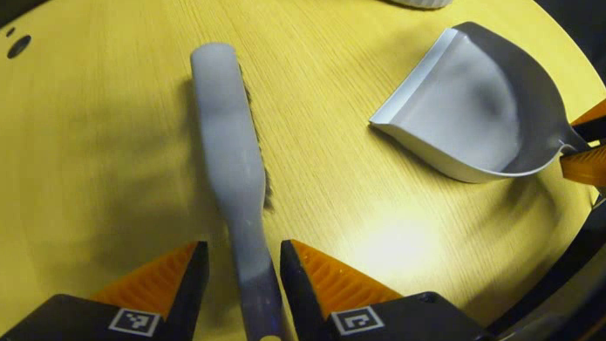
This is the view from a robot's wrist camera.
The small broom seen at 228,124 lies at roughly 14.9 cm from the camera.
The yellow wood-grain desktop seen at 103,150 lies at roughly 18.6 cm from the camera.
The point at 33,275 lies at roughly 14.1 cm from the camera.
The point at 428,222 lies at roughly 20.4 cm from the camera.
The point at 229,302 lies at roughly 17.2 cm from the camera.
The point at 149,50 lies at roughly 21.8 cm from the camera.
